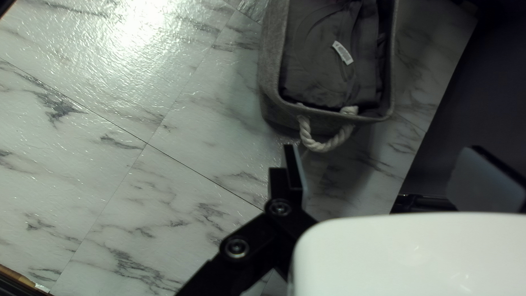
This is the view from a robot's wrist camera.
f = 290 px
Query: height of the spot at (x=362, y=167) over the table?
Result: 0 mm.
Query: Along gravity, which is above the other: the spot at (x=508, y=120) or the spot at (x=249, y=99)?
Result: The spot at (x=508, y=120).
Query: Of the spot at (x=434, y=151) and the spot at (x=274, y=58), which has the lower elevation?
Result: The spot at (x=434, y=151).
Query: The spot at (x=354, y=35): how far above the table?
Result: 38 mm.
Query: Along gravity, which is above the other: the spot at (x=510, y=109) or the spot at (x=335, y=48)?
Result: The spot at (x=510, y=109).
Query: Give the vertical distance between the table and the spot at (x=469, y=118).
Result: 64 mm.
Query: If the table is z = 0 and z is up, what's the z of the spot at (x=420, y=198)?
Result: 33 mm.
